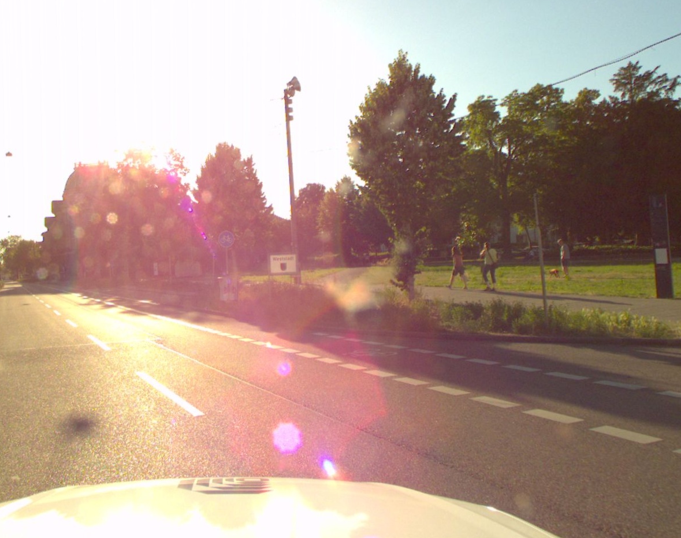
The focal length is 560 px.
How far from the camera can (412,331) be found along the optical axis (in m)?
13.1

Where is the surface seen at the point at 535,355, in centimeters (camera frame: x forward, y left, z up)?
(1008, -300, -139)

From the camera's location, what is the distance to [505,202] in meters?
56.8

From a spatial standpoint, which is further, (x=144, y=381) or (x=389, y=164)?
(x=389, y=164)

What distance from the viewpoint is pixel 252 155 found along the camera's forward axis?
94.3 ft

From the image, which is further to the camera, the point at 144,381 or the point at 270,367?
the point at 270,367

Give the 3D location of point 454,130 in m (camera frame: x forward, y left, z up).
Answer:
(16.10, -2.84, 3.69)

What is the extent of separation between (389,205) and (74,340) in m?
9.61

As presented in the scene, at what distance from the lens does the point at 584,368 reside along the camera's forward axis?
29.0 ft

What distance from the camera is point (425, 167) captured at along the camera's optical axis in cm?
1579

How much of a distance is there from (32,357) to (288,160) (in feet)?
84.4

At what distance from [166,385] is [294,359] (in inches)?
107

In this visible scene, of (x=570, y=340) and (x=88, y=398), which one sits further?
(x=570, y=340)

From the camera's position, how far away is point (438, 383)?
772 centimetres

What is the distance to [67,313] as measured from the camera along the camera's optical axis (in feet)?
72.2

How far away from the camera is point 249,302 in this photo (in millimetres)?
18145

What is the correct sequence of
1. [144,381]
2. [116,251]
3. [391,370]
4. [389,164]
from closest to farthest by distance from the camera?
[144,381]
[391,370]
[389,164]
[116,251]

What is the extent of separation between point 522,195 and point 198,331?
4879cm

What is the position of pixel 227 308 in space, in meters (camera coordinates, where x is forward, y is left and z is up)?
(19.63, 4.16, -1.40)

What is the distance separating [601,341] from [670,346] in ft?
3.20

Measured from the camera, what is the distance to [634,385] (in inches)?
302

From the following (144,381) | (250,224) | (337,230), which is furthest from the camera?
(337,230)

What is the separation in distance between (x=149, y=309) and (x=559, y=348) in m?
16.9
